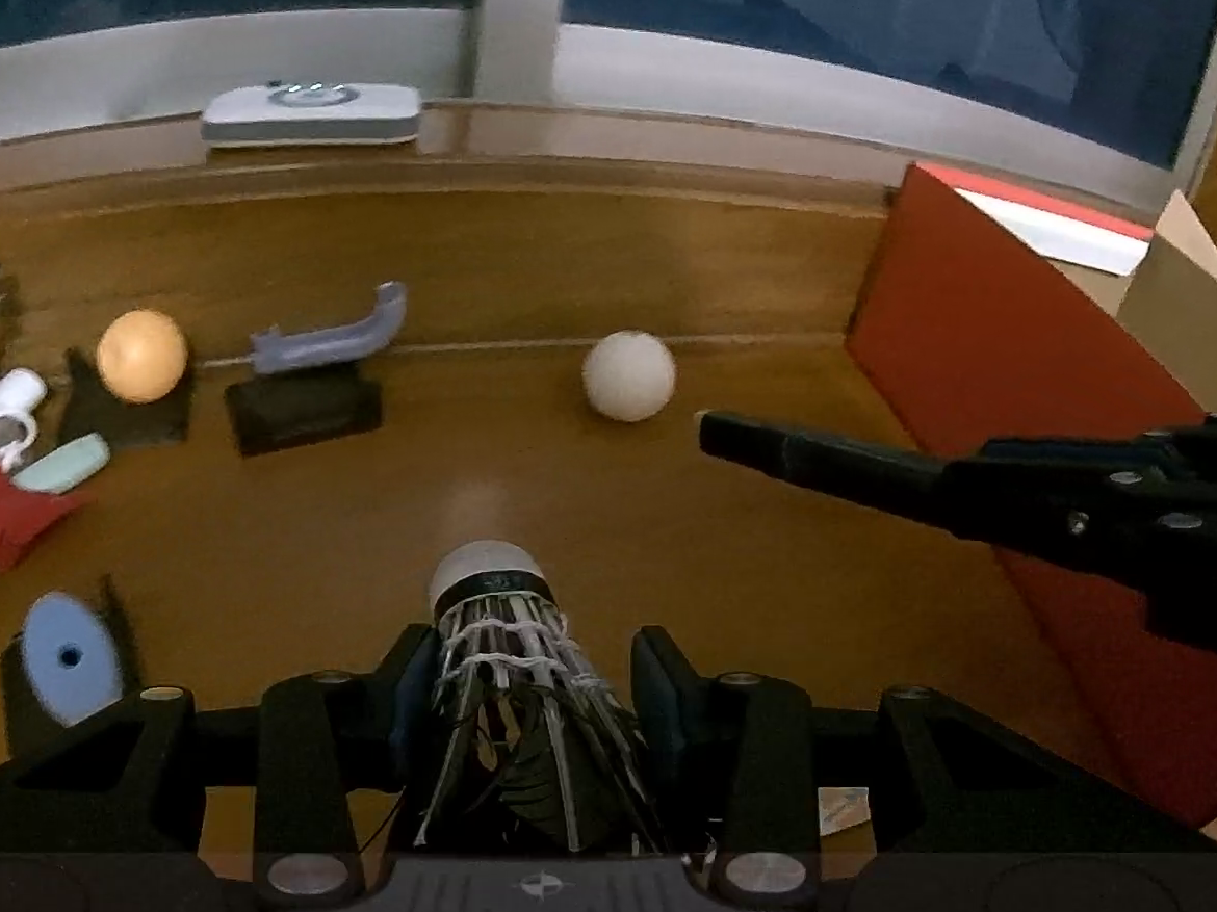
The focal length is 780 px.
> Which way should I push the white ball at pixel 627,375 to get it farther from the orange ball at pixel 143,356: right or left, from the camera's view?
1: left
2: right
2: right
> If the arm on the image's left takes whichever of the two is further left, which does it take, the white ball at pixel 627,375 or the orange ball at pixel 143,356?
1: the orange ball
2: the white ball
1: the orange ball
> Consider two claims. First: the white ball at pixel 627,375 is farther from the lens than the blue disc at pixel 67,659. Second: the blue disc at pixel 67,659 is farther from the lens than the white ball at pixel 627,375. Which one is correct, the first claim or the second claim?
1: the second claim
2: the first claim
2: the first claim
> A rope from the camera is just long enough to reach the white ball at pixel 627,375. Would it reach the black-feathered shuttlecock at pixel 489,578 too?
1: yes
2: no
1: yes
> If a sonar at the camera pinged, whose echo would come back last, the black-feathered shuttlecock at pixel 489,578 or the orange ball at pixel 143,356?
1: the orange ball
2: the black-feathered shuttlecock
1: the orange ball
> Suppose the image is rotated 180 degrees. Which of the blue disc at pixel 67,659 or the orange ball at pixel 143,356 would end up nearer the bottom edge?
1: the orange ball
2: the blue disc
1: the orange ball
